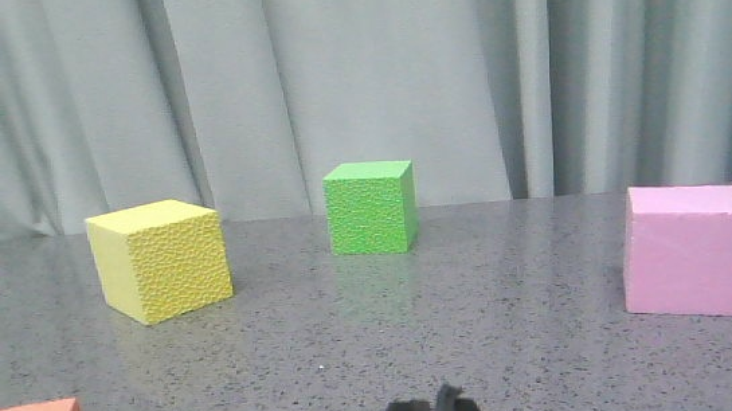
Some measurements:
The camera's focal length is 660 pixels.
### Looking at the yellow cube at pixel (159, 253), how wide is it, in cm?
8.2 cm

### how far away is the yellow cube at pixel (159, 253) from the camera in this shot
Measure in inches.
15.8 in

